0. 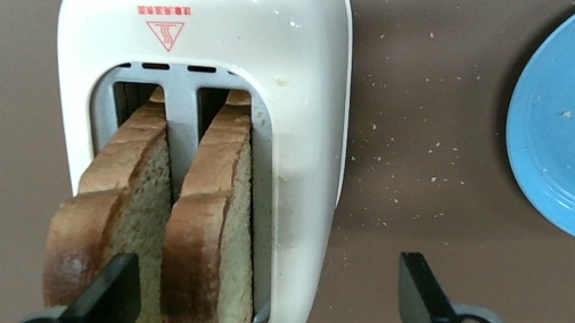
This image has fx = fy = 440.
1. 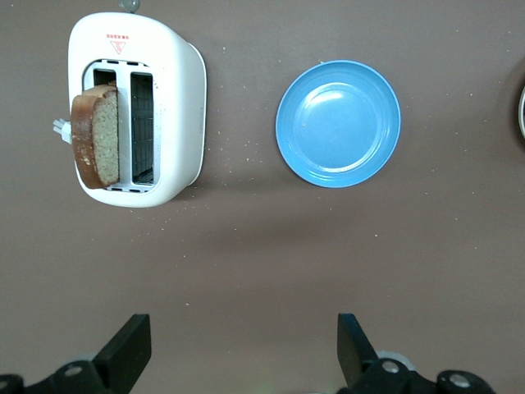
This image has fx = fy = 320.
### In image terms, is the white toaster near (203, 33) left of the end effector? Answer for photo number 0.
Yes.

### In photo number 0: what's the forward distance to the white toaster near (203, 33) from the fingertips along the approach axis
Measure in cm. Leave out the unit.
2.9

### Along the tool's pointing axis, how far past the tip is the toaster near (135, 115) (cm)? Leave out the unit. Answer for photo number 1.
23.2

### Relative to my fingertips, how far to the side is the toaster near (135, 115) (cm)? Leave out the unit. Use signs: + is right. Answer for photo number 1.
-14.7

